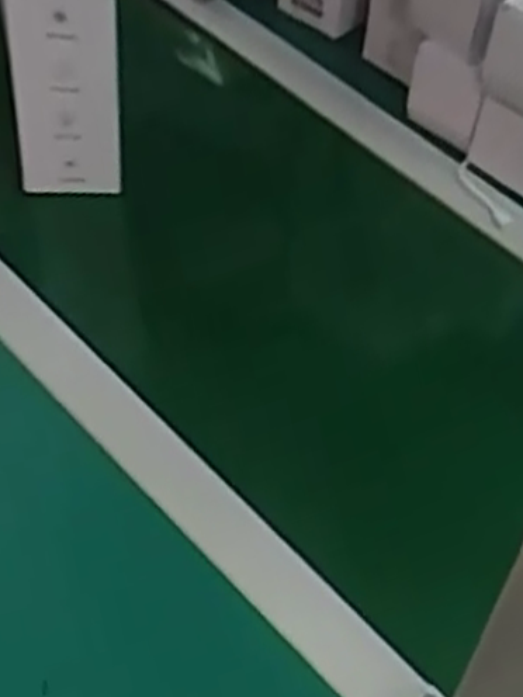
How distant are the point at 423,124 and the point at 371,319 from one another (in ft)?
1.220

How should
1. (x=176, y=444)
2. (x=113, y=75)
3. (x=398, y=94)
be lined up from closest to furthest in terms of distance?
(x=176, y=444)
(x=113, y=75)
(x=398, y=94)

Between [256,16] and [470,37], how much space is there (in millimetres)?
286

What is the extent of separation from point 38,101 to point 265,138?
0.450 meters

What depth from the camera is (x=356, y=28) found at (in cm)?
100.8

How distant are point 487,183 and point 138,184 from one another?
50.3 cm

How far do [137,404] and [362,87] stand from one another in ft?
1.473

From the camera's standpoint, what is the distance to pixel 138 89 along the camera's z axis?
1.134m

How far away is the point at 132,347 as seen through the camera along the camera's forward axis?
4.575 feet

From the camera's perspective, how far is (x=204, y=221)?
1.286 m

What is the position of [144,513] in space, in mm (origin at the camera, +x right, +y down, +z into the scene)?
(-75, 106, 665)

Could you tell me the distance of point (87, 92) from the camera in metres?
0.775

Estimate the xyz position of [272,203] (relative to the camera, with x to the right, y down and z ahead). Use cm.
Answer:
(1.3, -16.9, 125.7)

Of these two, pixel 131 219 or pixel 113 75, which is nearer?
pixel 113 75

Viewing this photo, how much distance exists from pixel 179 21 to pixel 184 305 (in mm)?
406

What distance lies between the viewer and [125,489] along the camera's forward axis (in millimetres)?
675

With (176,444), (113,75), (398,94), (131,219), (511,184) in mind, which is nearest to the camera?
(176,444)

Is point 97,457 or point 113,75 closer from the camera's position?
point 97,457

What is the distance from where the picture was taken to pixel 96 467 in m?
0.685

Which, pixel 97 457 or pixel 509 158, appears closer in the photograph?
pixel 97 457

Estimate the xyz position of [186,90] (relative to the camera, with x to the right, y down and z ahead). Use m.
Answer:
(-0.078, -0.267, 1.134)

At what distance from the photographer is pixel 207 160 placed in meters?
1.222

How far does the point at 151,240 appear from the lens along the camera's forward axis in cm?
130.3
